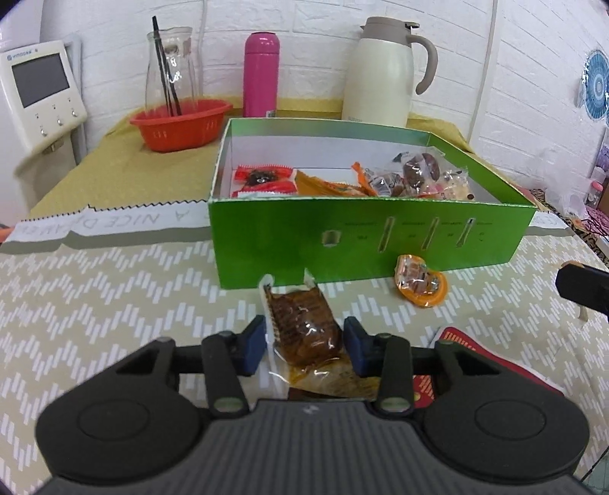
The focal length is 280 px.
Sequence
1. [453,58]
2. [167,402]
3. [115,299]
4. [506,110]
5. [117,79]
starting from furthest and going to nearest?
[506,110] → [453,58] → [117,79] → [115,299] → [167,402]

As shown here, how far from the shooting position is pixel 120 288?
0.566ft

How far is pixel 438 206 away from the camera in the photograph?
6.86 inches

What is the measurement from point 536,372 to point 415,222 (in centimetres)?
14.6

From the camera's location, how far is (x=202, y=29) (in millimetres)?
388

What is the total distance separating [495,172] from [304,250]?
0.540 m

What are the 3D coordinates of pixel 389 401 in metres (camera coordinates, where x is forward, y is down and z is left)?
(0.061, 0.036, -0.018)

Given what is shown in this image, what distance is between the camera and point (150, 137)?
36.6cm

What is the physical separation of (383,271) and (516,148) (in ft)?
2.648

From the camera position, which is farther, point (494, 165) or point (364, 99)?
point (494, 165)

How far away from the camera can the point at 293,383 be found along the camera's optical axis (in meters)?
0.131

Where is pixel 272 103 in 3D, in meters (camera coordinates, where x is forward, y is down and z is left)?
(0.452, -0.265, 0.074)

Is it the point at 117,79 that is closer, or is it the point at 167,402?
the point at 167,402

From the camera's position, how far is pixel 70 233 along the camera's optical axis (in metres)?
0.205

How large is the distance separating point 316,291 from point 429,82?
0.449 metres

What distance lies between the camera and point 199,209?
261mm

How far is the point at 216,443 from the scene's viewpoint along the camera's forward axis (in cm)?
4.5

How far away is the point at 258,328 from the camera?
4.69 inches

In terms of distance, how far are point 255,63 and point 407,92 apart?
27.3 centimetres

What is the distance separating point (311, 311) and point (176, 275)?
11.1cm

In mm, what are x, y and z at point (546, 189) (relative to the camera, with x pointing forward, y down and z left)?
(663, -202, -745)

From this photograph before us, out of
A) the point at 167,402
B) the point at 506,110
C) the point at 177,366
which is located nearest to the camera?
the point at 167,402

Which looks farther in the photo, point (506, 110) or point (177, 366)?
point (506, 110)
